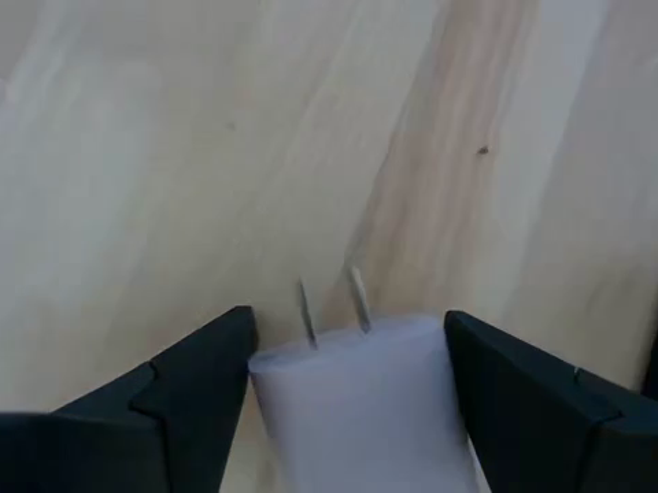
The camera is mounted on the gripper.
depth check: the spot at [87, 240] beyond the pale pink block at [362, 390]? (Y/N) Y
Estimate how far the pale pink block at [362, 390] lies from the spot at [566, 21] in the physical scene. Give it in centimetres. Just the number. 12.8
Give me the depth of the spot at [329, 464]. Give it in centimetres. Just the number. 8.4
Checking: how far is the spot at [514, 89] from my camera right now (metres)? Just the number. 0.133
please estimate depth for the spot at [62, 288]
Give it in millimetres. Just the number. 105
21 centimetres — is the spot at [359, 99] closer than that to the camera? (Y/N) Y
